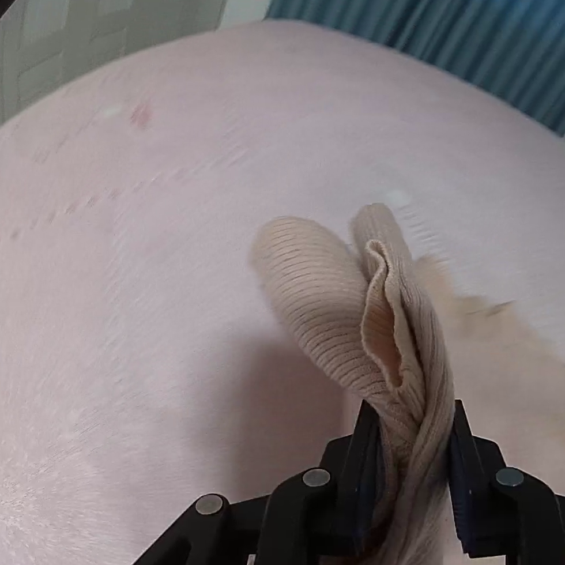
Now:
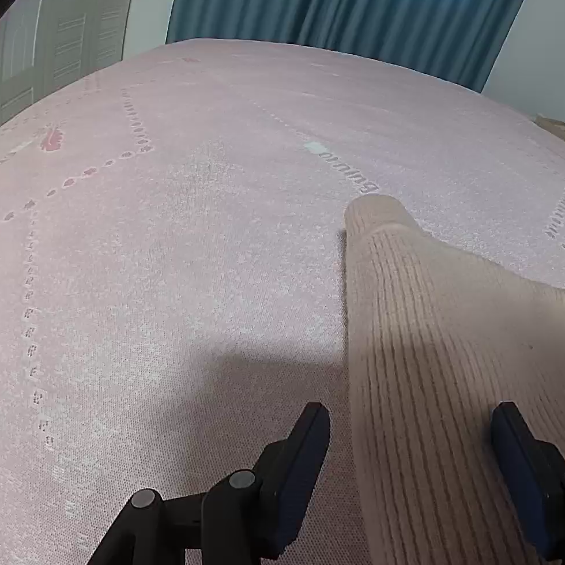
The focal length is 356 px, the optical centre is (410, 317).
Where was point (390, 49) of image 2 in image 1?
[486, 70]
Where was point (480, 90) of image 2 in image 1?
[564, 132]
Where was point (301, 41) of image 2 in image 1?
[401, 43]
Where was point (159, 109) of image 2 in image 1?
[253, 111]
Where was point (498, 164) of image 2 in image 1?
[563, 237]
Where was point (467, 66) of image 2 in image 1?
[558, 103]
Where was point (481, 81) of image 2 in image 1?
out of view
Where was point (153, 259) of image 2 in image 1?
[238, 298]
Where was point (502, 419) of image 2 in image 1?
moved
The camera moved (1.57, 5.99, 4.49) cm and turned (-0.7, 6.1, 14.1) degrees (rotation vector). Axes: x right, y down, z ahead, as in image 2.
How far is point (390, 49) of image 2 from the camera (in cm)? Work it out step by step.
Match in image 1: (486, 70)
Lens distortion: too large to triangulate
Depth ≈ 153.0 cm
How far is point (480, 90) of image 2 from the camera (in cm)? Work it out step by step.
Match in image 1: (564, 132)
Lens distortion: too large to triangulate
Depth ≈ 174.6 cm
